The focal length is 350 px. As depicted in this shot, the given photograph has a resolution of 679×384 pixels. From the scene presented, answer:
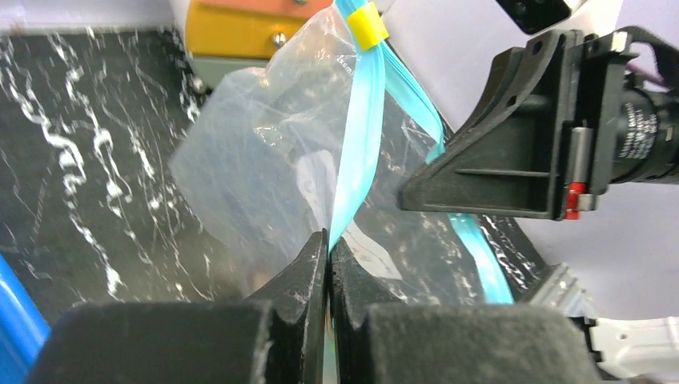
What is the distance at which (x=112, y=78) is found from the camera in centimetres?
47.4

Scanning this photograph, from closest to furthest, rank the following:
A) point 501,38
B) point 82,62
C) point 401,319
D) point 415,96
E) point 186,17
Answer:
point 401,319
point 415,96
point 186,17
point 82,62
point 501,38

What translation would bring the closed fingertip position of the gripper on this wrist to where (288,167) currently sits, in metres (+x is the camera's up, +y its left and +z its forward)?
(0.033, 0.021, 0.032)

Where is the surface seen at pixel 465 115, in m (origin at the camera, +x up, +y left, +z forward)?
(0.188, -0.312, 0.815)

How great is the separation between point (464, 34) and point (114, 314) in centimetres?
87.7

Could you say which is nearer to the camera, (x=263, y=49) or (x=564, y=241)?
(x=263, y=49)

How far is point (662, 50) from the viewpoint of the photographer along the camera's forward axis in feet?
0.615

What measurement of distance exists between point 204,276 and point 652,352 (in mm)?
549

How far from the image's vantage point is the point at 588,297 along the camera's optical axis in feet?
2.425

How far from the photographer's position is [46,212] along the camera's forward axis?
370mm

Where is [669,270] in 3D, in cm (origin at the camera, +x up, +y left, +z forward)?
(-13.7, -61.2, 62.2)

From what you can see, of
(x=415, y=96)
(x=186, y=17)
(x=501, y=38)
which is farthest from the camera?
(x=501, y=38)

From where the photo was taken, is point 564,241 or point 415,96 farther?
point 564,241

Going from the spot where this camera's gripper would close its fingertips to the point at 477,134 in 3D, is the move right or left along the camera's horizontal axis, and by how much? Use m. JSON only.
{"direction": "right", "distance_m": 0.079}

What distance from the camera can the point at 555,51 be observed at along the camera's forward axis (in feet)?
0.582

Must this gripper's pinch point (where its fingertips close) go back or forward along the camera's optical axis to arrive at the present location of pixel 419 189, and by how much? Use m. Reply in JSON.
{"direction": "forward", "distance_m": 0.040}

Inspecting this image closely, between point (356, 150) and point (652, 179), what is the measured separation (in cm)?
19.5

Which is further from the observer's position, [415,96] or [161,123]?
[161,123]

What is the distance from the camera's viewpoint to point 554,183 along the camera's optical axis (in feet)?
0.593

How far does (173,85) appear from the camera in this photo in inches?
20.18

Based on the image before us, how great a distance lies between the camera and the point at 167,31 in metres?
0.552

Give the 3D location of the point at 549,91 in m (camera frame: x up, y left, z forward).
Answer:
(0.055, -0.114, 0.180)

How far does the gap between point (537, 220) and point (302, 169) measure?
0.758m

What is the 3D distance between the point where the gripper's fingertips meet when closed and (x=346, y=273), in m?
0.055

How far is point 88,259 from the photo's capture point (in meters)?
0.369

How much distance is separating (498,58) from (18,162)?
484mm

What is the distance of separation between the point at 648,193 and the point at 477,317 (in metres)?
0.794
